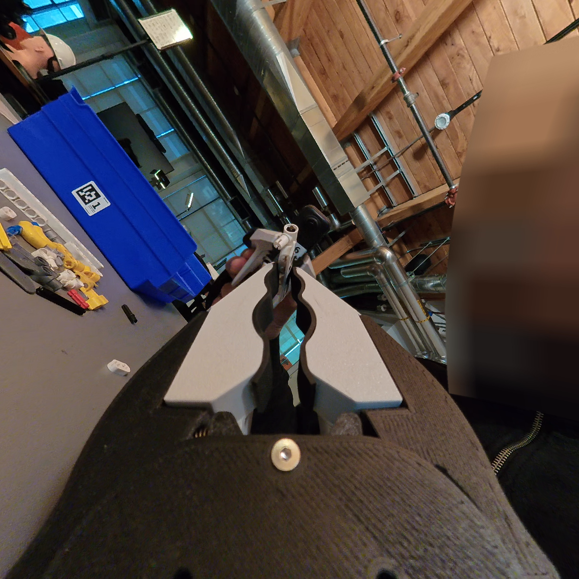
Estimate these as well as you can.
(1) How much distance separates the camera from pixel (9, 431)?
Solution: Roughly 0.079 m.
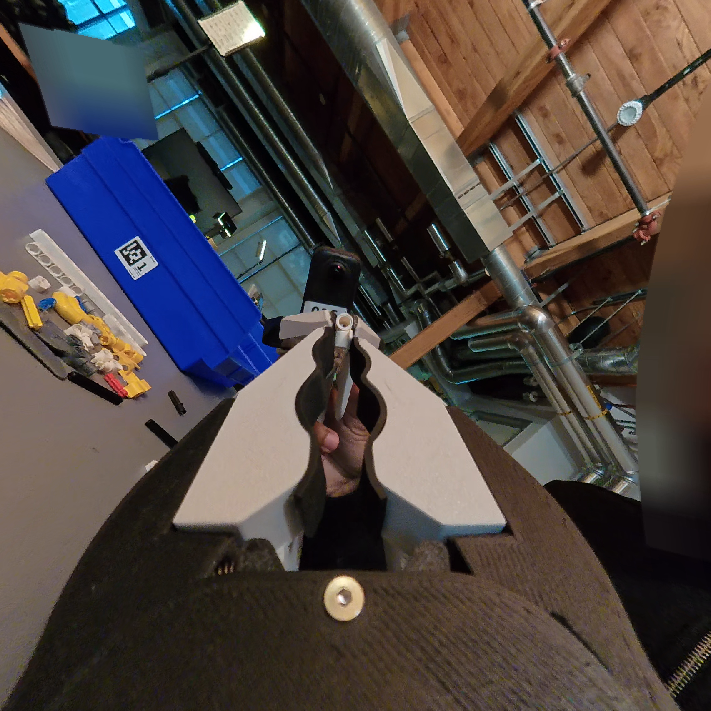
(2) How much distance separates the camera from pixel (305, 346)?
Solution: Roughly 0.120 m.
